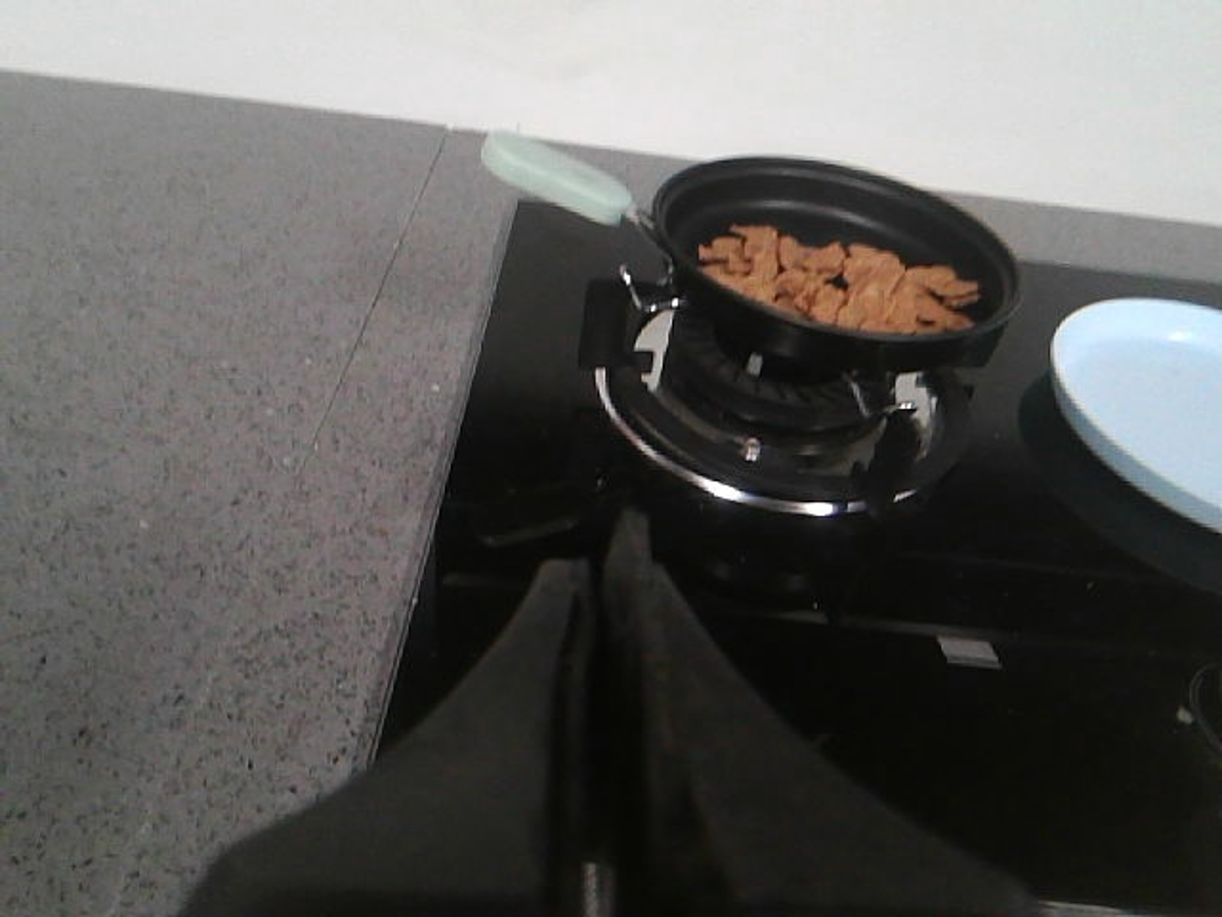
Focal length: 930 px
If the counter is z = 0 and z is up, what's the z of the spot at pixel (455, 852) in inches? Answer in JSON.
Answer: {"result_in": 9.0}
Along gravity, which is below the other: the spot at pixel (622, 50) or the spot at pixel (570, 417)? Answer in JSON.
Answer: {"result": "spot at pixel (570, 417)"}
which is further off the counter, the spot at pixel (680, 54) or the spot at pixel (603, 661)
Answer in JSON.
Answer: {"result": "spot at pixel (603, 661)"}
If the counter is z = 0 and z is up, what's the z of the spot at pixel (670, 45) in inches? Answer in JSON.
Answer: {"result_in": 2.9}
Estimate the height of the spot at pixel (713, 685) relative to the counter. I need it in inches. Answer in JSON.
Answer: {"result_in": 8.3}
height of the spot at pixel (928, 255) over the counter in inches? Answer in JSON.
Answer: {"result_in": 2.7}
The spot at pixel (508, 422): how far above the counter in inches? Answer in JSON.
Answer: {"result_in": 0.0}
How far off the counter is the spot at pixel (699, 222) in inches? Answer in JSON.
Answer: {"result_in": 2.9}
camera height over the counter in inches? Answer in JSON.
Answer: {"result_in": 11.3}
